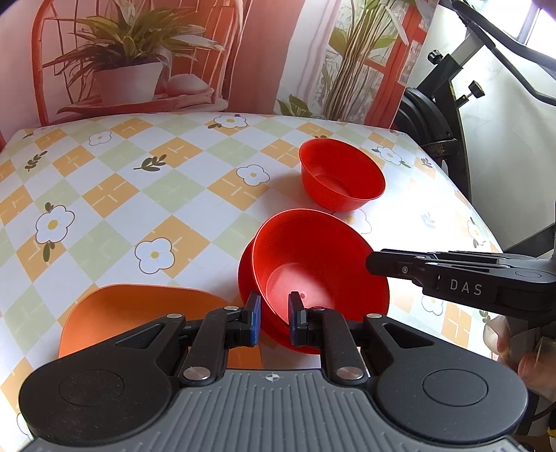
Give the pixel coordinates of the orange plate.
(139, 309)
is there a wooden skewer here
no
